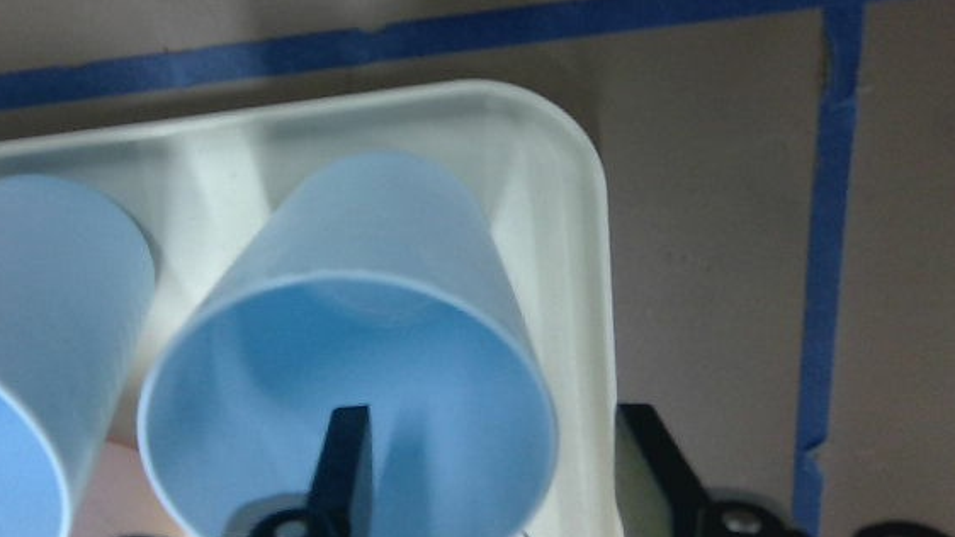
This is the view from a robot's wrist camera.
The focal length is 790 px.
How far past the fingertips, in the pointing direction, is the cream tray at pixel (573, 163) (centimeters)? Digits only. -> 5.4
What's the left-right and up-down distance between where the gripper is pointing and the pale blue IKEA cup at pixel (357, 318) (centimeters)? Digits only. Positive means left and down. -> +3.4, -0.7
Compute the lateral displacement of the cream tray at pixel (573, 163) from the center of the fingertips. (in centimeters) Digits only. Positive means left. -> -2.5
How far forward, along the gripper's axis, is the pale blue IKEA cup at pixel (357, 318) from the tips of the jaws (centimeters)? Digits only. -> 6.4
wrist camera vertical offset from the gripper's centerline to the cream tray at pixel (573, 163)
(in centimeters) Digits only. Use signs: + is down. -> -5.2
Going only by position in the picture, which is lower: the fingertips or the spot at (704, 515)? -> the spot at (704, 515)
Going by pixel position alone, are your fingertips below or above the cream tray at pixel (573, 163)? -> below
